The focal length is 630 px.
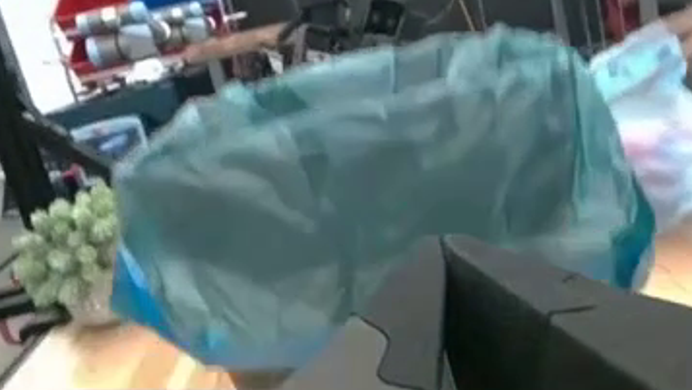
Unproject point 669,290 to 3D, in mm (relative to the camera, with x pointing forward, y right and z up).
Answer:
(499, 263, -77)

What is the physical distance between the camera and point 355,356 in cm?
6.7

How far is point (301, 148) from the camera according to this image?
0.812 feet

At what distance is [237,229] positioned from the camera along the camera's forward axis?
0.818 feet

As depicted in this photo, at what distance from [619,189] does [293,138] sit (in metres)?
0.14

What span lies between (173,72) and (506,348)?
276.0 cm

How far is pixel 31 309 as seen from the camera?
0.81 metres

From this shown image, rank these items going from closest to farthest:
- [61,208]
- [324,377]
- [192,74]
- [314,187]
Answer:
[324,377], [314,187], [61,208], [192,74]

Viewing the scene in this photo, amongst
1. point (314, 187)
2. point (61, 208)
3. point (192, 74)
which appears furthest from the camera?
point (192, 74)

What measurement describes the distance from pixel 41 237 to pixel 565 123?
59.7 centimetres

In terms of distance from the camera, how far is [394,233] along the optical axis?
249 mm

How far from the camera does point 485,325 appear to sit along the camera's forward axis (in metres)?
0.07

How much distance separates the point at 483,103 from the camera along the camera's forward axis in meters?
0.25

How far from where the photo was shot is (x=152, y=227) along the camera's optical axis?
0.25m

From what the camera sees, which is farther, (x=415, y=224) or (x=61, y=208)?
(x=61, y=208)

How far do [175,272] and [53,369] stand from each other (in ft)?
1.59

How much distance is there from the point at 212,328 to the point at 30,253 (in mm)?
518

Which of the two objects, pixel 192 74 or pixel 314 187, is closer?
pixel 314 187

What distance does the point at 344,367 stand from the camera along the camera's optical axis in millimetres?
65

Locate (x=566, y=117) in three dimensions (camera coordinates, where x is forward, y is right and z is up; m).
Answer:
(0.254, 0.092, 0.032)

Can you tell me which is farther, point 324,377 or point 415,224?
point 415,224

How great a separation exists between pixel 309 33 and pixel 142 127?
2.15 m

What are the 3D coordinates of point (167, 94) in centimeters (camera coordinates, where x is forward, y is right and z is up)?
(259.0, -73.0, 41.7)
